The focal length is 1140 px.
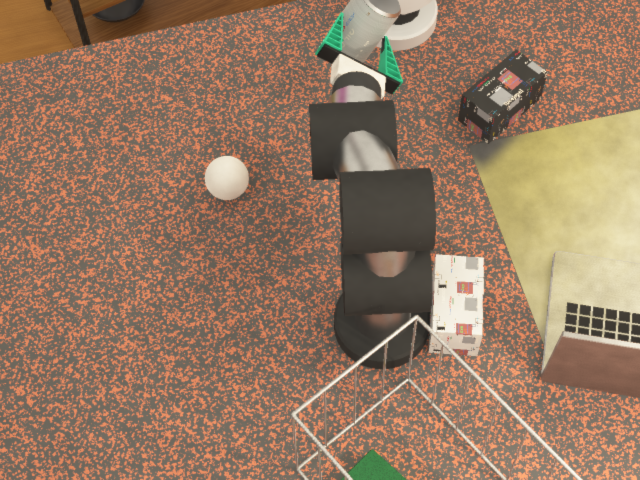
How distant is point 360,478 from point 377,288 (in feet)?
0.850

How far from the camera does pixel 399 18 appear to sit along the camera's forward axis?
6.286 feet

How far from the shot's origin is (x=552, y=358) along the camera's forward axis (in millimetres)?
1533

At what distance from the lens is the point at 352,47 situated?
5.797 ft

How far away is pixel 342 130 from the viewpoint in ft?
5.020

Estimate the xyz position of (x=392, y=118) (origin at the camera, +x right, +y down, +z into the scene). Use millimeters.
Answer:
(97, -163, 1535)

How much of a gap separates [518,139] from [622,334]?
0.374 meters

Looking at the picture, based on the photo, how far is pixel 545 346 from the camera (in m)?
1.650

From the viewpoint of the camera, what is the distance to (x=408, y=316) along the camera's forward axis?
1611mm

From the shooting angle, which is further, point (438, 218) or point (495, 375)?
point (438, 218)

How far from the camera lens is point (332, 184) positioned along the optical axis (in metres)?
1.811

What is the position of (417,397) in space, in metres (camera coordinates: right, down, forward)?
(0.139, 0.224, 1.627)

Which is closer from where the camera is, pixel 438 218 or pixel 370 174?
pixel 370 174

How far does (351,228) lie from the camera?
1.422 m

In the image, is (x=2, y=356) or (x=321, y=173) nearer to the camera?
(x=321, y=173)

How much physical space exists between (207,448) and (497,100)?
702 millimetres

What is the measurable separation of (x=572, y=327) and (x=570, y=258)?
11.6 centimetres
